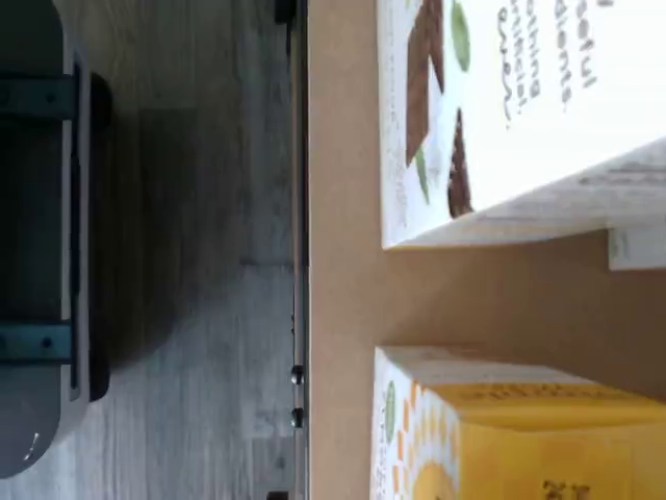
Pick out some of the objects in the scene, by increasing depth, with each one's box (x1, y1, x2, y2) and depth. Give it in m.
- white cardboard box: [378, 0, 666, 248], 0.105 m
- yellow and white box: [370, 347, 666, 500], 0.129 m
- white cardboard box: [609, 218, 666, 271], 0.241 m

